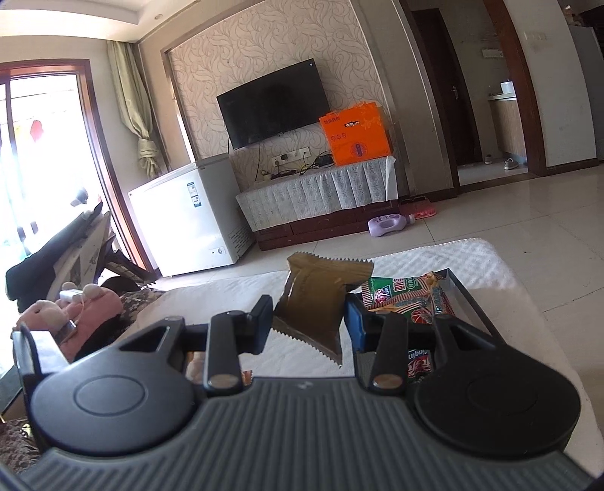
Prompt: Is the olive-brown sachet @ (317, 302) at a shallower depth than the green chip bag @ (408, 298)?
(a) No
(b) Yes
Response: (b) Yes

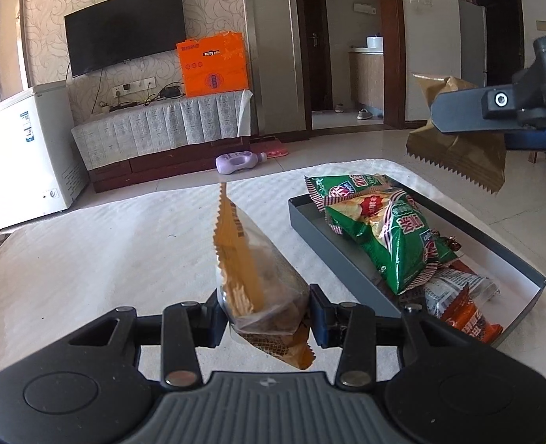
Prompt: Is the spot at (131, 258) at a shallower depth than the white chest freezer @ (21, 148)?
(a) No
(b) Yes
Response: (b) Yes

